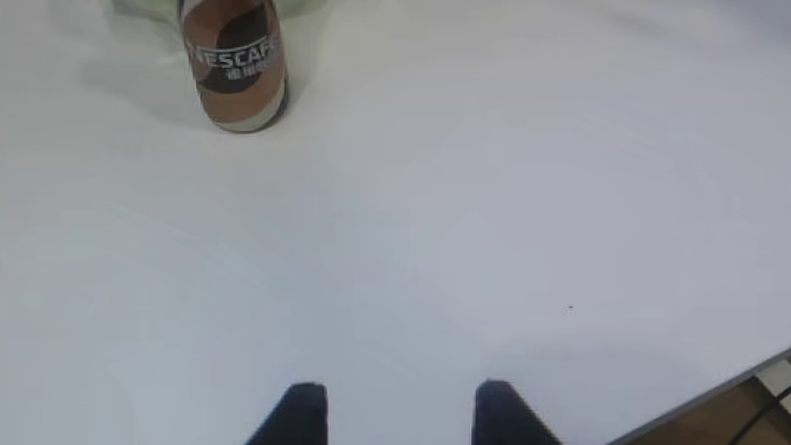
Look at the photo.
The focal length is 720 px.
Measured left/right from the fingertips, the brown plastic coffee bottle sits 4 inches to the left.
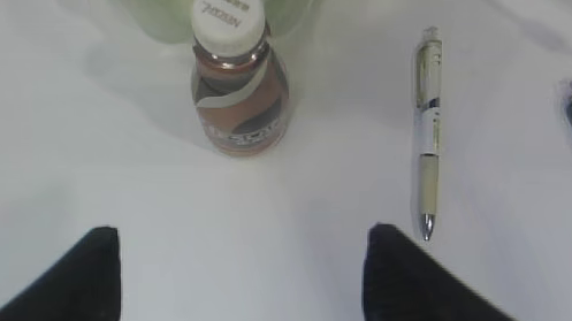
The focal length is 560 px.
Measured left/right from the fingertips, the silver pen at pixel (431, 52) sits 5 inches to the right.
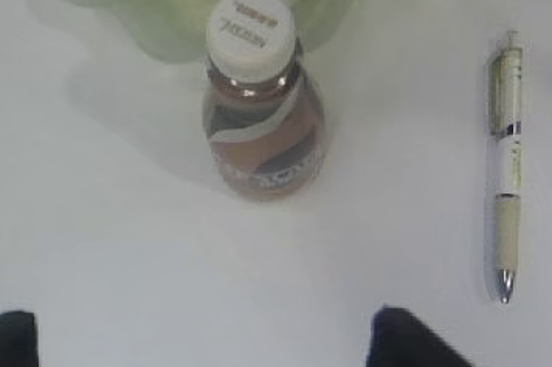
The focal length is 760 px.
Measured left/right from the fingertips, the silver pen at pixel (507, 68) sits 7 inches to the right.
